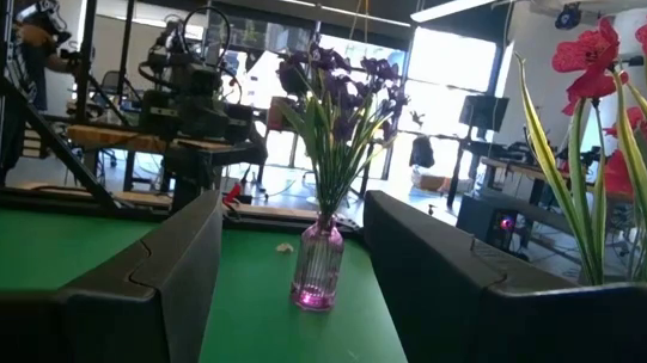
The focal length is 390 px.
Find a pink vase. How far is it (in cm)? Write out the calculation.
Location: (322, 245)
Endpoints: (310, 310), (326, 219)
Span in pixels = √((326 - 310)² + (310 - 219)²) = 92 px
True span ≈ 12.6 cm
Depth = focal length × true span / span in pixels = 390 × 12.6 / 92 = 53.4 cm
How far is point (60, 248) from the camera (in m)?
0.577
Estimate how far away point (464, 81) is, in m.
4.572
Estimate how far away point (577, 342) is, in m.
0.046
